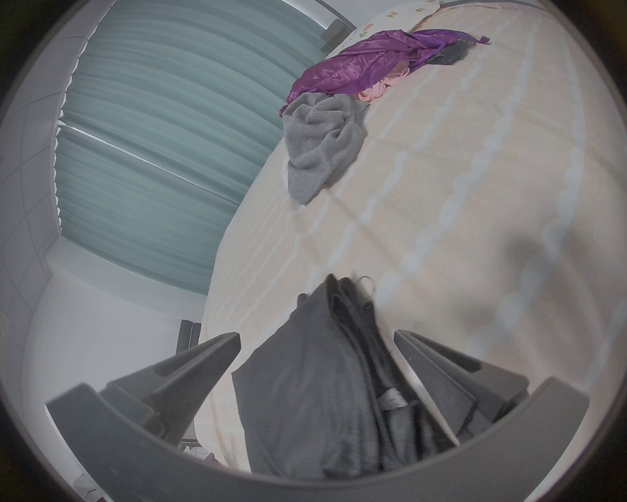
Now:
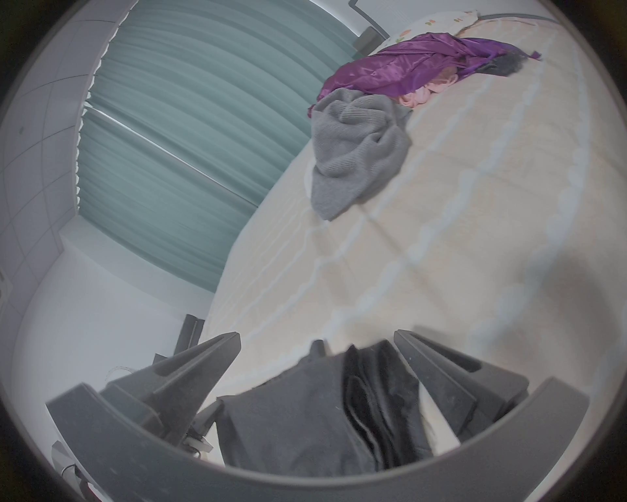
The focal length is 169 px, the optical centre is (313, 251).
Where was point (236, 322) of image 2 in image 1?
[233, 310]
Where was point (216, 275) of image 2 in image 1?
[206, 277]
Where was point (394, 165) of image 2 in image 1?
[351, 154]
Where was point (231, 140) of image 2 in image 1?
[208, 141]
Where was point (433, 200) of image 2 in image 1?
[377, 177]
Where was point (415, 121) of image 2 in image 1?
[371, 114]
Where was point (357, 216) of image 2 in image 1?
[325, 197]
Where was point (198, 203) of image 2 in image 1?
[181, 207]
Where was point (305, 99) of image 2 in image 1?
[278, 96]
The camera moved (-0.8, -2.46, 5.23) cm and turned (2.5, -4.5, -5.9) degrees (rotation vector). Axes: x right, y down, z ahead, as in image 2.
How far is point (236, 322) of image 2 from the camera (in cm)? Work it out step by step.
In image 1: (233, 310)
Lens distortion: too large to triangulate
Depth ≈ 39.4 cm
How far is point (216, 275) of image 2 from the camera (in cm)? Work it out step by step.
In image 1: (206, 277)
Lens distortion: too large to triangulate
Depth ≈ 208.0 cm
